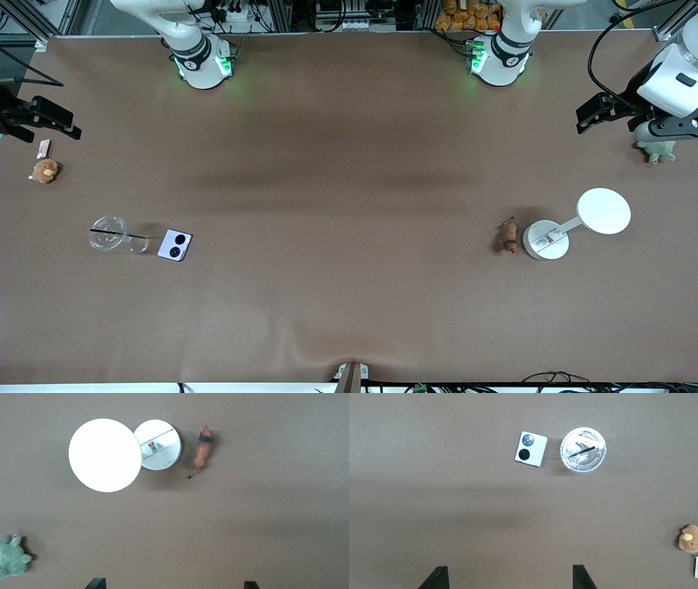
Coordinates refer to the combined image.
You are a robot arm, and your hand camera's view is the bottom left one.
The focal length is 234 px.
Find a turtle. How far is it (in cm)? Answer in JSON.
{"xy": [9, 558], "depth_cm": 63.6}
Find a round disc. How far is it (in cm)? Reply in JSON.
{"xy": [103, 455], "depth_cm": 37.8}
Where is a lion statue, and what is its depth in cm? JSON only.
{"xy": [204, 453], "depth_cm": 53.3}
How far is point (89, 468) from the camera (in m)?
0.380
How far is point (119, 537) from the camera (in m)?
0.646
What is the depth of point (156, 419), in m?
0.576
